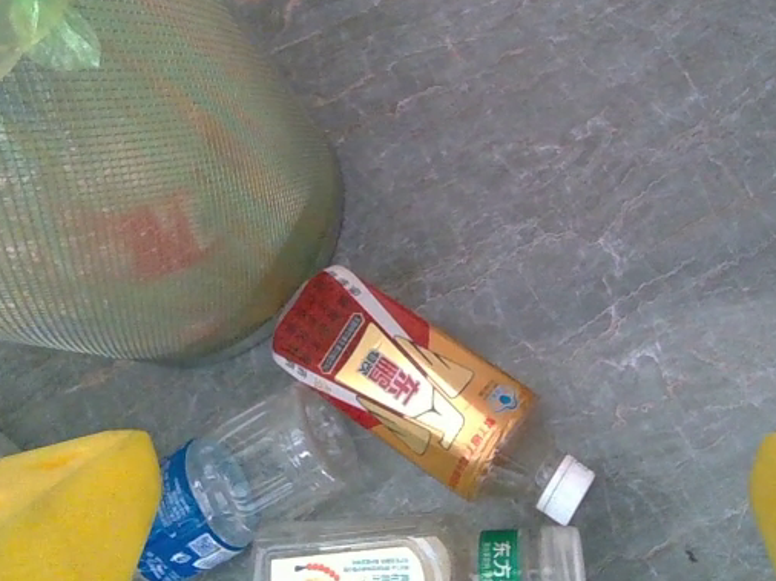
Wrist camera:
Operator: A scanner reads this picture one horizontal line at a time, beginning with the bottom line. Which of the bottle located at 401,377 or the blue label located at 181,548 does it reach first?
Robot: The blue label.
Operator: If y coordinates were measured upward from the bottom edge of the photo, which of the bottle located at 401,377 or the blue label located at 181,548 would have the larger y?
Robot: The bottle.
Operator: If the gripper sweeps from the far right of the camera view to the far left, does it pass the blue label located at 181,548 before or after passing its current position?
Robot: After.
